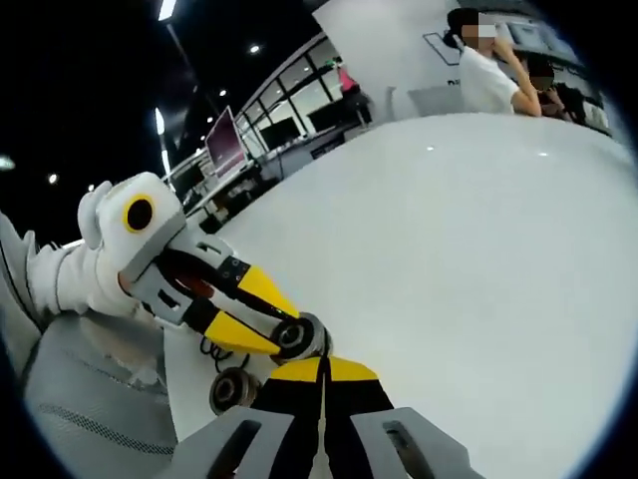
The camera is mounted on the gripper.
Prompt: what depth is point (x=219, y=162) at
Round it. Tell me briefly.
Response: The camera is 79 cm from point (x=219, y=162).

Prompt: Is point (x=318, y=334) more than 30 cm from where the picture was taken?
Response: no

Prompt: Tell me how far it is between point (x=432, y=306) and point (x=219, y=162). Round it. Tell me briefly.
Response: approx 96 cm

